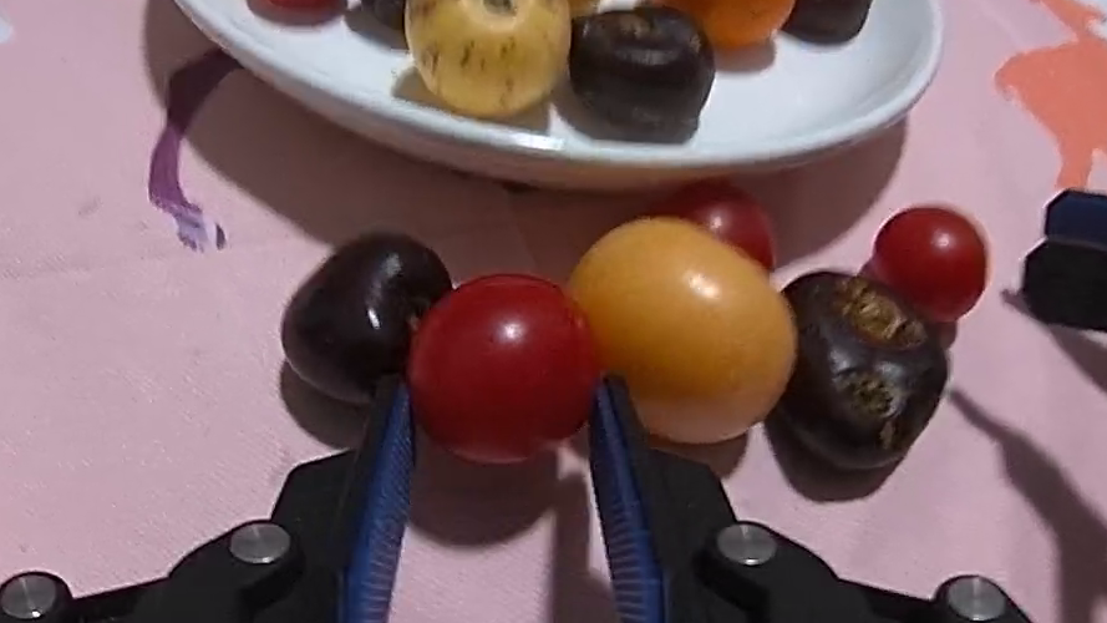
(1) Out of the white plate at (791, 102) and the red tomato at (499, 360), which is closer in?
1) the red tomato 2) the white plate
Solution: 1
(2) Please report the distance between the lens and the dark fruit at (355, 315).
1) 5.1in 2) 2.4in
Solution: 1
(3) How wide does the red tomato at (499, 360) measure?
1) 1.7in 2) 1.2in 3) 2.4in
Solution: 2
